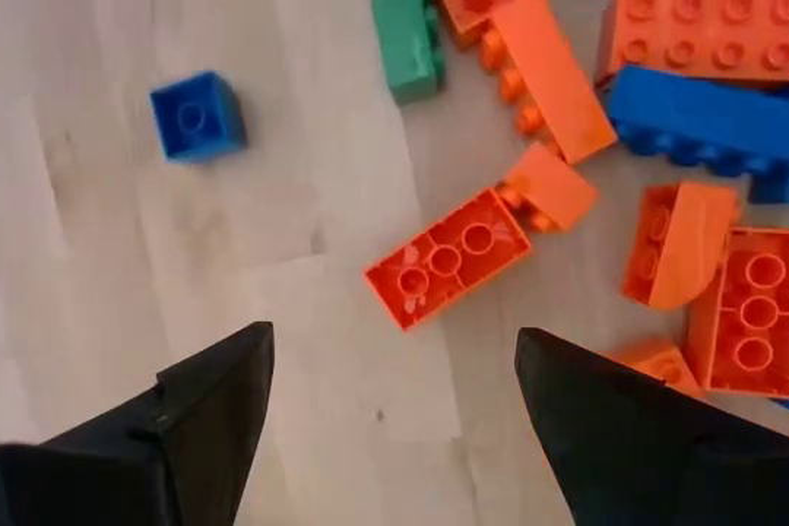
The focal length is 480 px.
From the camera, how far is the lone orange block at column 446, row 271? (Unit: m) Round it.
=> Approximately 0.20 m
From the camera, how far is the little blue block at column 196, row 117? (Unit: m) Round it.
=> Approximately 0.21 m
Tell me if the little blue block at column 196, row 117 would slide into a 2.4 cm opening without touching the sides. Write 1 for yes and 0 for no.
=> 0
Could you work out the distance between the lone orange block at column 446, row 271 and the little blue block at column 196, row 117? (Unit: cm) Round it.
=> Approximately 13 cm
